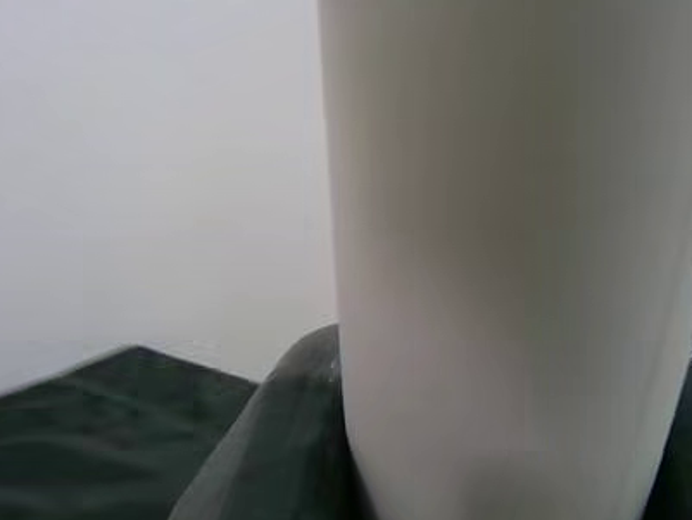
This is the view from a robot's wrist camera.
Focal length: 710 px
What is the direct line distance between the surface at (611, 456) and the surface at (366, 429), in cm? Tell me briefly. 2.1 centimetres or so.
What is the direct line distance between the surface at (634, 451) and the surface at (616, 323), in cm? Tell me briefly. 1.3 centimetres or so.
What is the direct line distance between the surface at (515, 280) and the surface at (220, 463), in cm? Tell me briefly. 3.1 centimetres or so.
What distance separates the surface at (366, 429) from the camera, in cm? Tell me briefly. The depth is 6.2 centimetres.
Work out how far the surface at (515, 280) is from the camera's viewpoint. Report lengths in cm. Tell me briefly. Looks like 5.2 centimetres.
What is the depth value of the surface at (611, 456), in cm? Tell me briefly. It's about 5.6 centimetres away.
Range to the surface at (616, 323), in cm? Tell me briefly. That's 5.2 centimetres.
